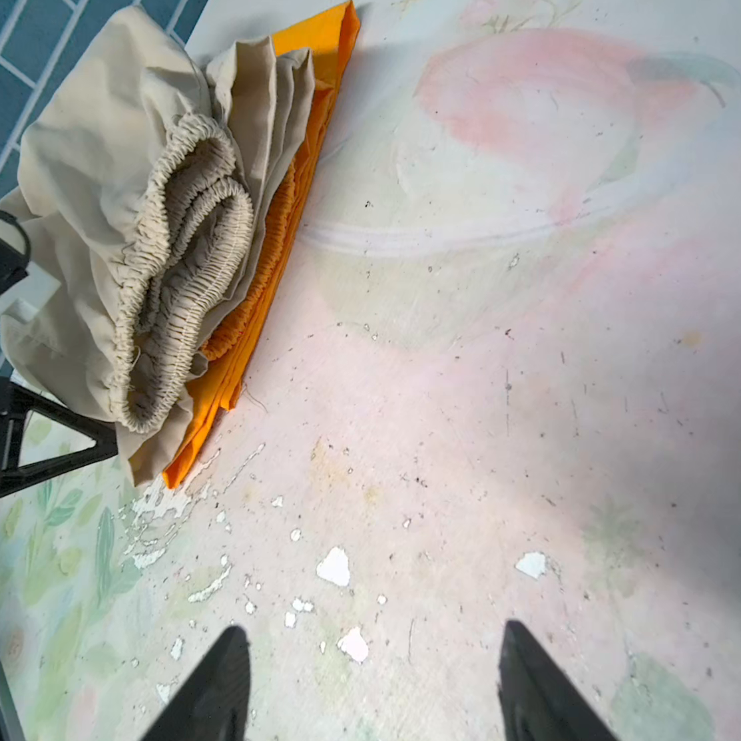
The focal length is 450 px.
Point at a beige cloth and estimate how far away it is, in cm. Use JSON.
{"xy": [135, 202], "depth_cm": 27.9}
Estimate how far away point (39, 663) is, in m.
0.351
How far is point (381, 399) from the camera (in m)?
0.251
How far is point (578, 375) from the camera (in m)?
0.200
